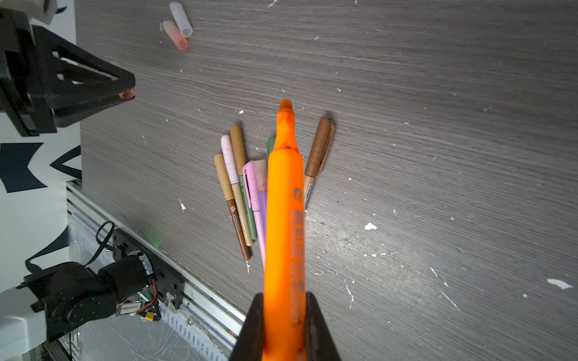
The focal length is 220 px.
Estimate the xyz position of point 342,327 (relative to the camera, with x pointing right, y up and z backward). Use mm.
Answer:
(63, -159, -259)

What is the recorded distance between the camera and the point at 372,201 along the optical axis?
22.1 centimetres

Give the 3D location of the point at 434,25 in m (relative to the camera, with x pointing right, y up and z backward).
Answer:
(0.117, 0.117, -0.177)

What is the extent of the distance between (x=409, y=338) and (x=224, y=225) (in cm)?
25.4

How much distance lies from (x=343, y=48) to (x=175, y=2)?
0.237 meters

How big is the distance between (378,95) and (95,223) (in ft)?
2.019

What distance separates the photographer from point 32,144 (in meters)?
0.460

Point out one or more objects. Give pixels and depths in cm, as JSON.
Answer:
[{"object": "uncapped orange pen", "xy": [286, 201], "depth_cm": 8.6}]

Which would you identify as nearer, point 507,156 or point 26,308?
point 507,156

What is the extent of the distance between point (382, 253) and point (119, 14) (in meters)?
0.515

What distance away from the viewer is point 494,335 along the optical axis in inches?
7.57

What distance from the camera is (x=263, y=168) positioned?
0.266m

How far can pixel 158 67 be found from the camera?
0.337 m

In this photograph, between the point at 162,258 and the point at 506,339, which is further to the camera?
the point at 162,258

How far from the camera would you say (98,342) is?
0.593 m

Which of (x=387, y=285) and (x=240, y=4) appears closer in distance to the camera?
(x=387, y=285)

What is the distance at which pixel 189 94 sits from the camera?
31.5cm

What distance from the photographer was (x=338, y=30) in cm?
21.0
